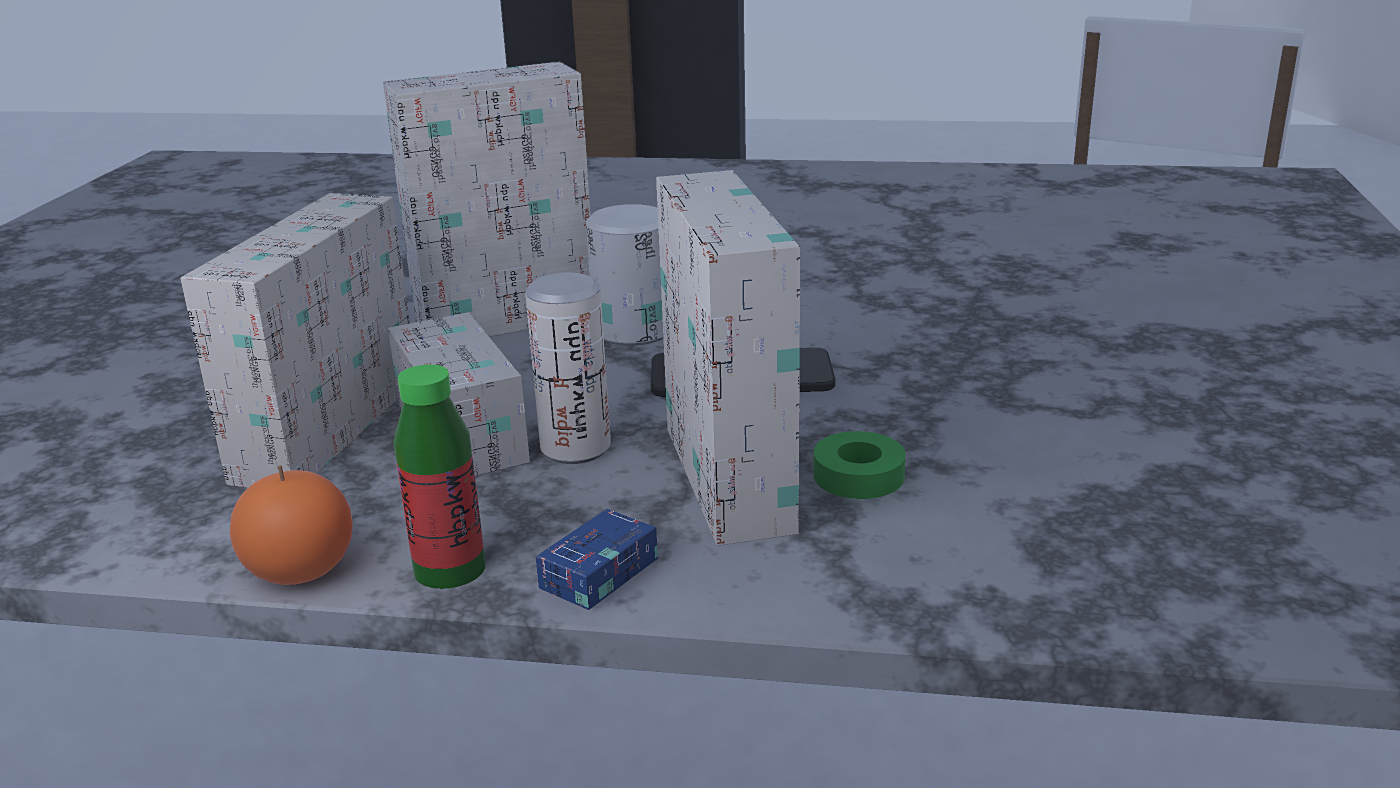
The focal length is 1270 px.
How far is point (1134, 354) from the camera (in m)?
1.085
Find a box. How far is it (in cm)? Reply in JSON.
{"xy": [597, 558], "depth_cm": 78.0}
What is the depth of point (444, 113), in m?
1.062
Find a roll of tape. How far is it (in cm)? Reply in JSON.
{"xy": [859, 464], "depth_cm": 88.8}
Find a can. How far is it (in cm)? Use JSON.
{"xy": [569, 367], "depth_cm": 90.1}
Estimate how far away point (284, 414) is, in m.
0.889
